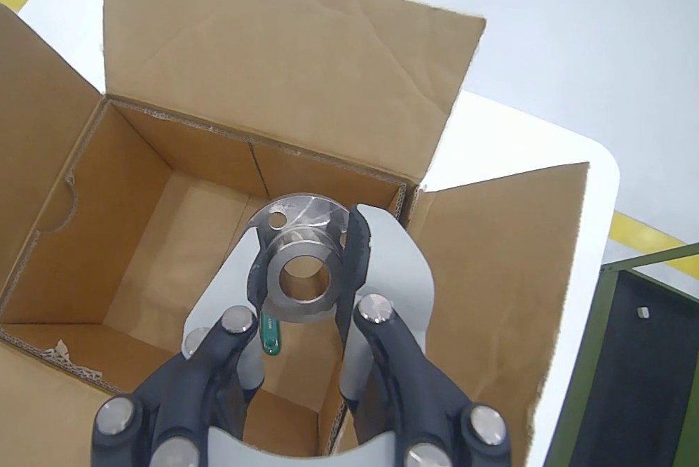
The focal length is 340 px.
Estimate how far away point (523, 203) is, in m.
0.185
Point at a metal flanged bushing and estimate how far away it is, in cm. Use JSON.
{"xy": [299, 229], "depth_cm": 12.2}
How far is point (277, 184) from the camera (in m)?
0.388
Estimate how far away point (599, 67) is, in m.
1.191
